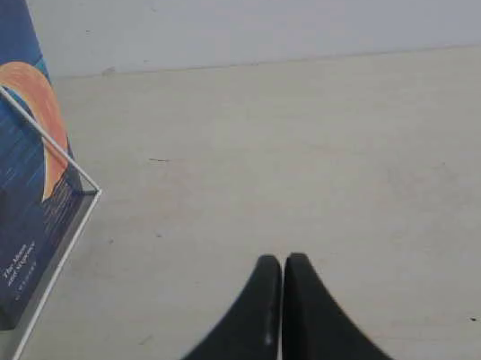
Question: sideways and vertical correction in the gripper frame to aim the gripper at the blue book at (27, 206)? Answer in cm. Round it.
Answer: Left 19 cm, down 7 cm

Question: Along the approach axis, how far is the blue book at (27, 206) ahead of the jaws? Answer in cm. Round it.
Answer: 20 cm

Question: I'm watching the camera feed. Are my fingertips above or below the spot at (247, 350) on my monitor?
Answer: Above

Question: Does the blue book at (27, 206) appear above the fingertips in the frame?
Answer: Yes

